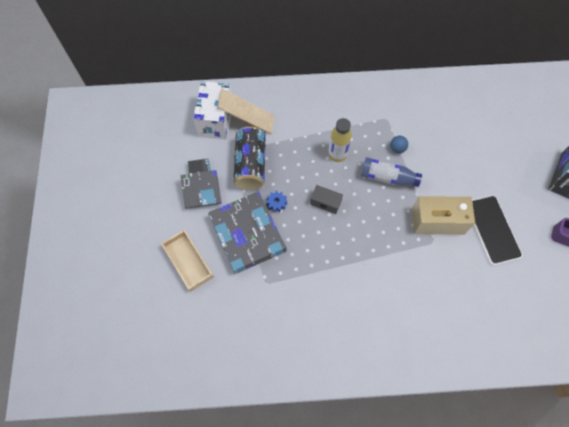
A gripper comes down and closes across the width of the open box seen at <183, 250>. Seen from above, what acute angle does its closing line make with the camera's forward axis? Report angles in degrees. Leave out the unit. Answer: 56
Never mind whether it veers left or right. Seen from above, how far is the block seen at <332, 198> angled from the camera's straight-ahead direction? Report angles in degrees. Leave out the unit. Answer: 68
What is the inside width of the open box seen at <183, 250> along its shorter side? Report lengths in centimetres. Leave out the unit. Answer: 4.8
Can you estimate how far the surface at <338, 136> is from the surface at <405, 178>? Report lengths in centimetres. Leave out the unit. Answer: 16.9
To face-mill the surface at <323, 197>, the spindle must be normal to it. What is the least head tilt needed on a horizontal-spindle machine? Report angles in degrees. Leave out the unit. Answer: 89
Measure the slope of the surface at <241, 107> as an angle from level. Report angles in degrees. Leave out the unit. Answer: 38
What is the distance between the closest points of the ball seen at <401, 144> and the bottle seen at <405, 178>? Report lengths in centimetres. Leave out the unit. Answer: 3.4
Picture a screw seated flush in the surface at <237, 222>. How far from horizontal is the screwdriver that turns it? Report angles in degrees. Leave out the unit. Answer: 90
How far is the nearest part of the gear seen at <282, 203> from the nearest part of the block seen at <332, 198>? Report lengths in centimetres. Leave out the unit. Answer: 4.8
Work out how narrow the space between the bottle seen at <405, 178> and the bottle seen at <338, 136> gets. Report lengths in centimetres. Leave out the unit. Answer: 4.0
